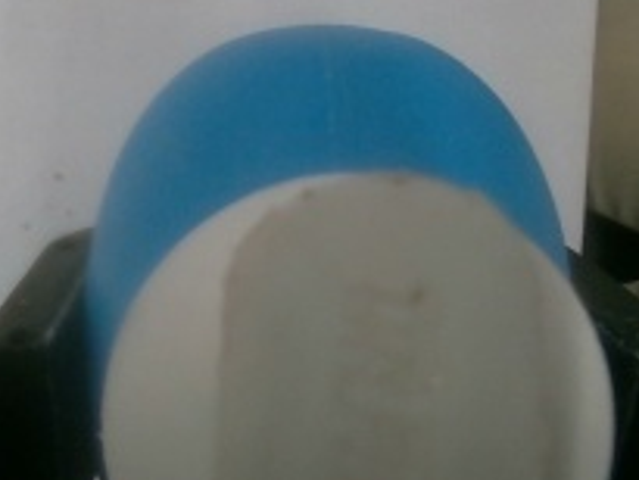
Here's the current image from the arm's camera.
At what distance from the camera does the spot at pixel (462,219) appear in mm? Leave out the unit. 67
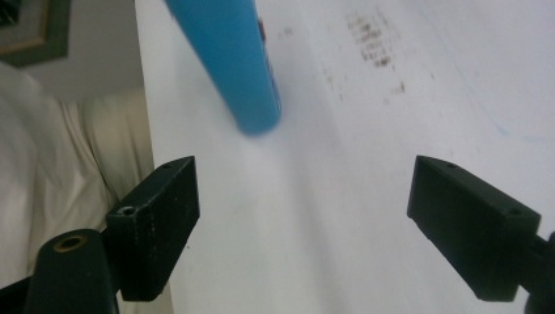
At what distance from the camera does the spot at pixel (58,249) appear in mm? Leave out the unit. 61
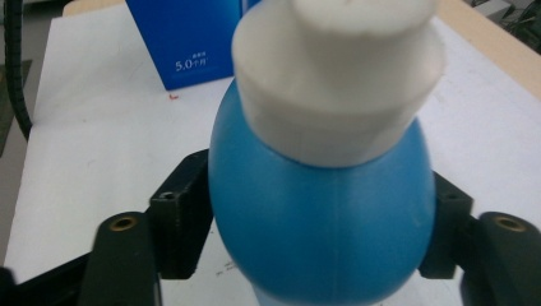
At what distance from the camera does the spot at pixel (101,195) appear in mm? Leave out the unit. 235
